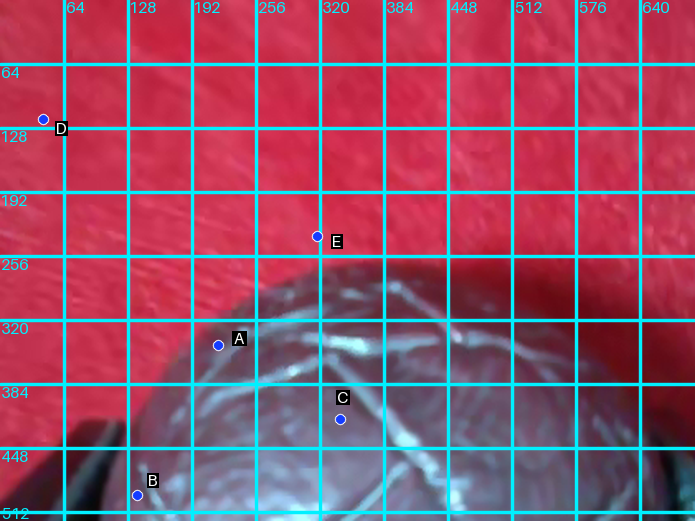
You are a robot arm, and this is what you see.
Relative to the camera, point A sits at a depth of 9.6 centimetres.
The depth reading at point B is 8.7 centimetres.
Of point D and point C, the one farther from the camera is point D.
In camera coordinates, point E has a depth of 14.6 centimetres.
